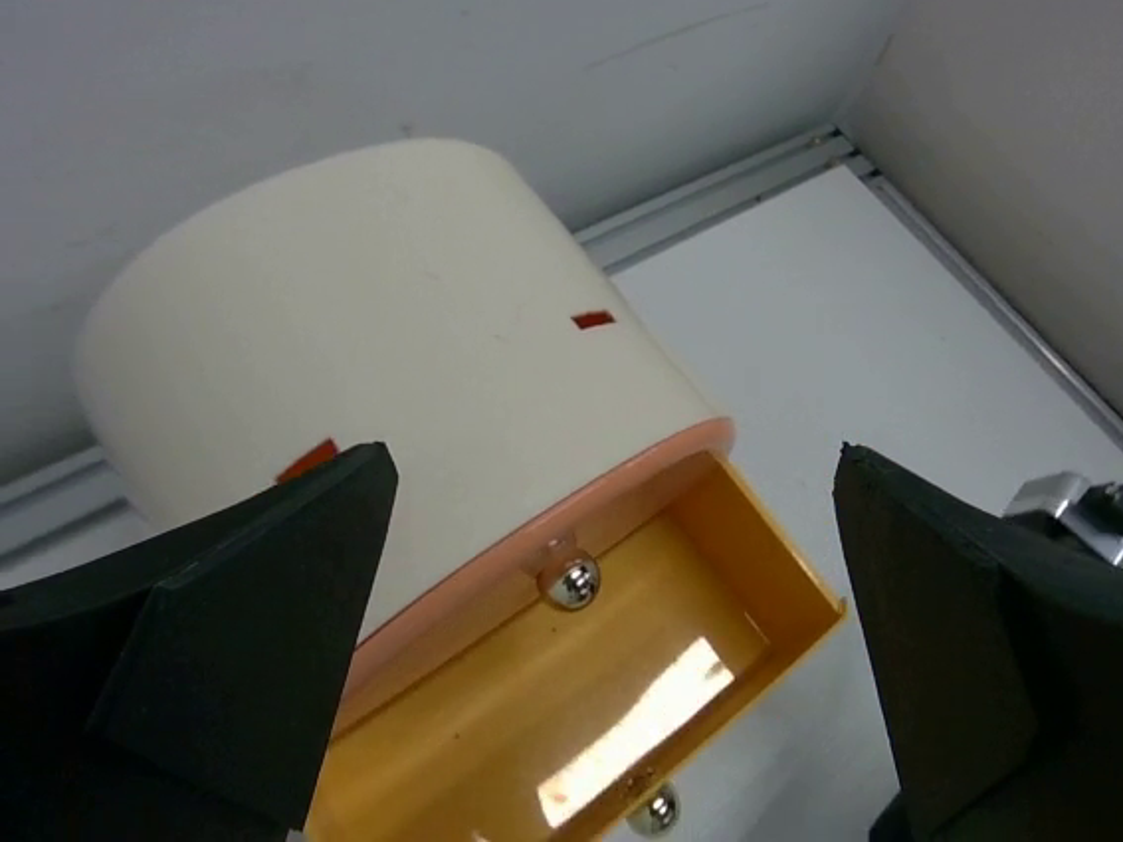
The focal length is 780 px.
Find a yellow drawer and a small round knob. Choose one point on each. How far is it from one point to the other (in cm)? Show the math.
Yellow drawer: pixel (543, 732), depth: about 42.0 cm
Small round knob: pixel (569, 585), depth: about 27.5 cm
Offset in the image plane: about 12.4 cm
Depth offset = 42.0 - 27.5 = 14.5 cm
Total distance = sqrt(offset in the image plane^2 + depth offset^2) = sqrt(12.4^2 + 14.5^2) = 19.1 cm
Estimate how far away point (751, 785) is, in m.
0.45
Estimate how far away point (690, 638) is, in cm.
45.1
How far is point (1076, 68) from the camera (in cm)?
63.5
